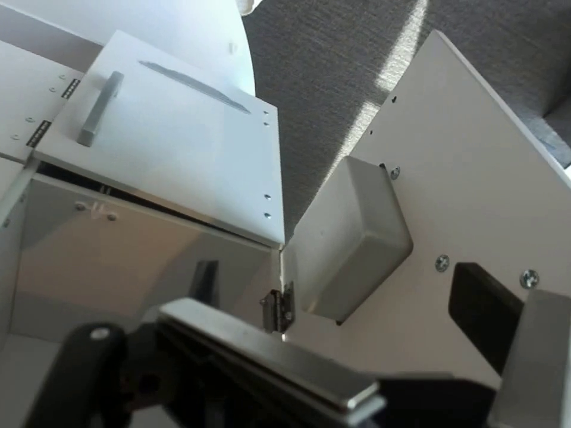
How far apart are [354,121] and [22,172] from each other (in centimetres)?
134.8

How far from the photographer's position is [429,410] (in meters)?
0.090

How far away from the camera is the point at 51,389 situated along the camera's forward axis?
89 mm

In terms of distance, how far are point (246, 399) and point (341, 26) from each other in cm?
144.1

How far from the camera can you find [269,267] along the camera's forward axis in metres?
0.476

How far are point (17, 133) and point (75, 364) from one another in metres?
0.369

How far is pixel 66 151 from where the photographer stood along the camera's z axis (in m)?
0.383

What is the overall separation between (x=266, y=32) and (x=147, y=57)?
2.919 feet

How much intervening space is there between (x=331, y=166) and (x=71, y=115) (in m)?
1.368

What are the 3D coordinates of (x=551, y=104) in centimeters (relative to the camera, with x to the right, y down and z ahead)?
(92.5, -38.3, 159.8)

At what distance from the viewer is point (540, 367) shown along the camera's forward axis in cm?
9.5

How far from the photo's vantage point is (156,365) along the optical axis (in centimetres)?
11.0

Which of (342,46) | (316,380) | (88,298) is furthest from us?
(342,46)

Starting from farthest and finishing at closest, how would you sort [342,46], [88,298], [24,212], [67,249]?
1. [342,46]
2. [88,298]
3. [67,249]
4. [24,212]

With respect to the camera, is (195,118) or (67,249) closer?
(67,249)

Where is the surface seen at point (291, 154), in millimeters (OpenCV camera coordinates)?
(22, -228, 1687)

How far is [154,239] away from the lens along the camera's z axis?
1.445 feet

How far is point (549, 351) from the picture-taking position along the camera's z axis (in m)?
0.101

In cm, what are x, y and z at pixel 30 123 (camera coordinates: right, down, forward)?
(-24.6, -8.8, 40.6)

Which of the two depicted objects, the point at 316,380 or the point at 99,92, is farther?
the point at 99,92

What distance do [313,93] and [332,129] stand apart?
164 mm

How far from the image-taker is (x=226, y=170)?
0.498 metres
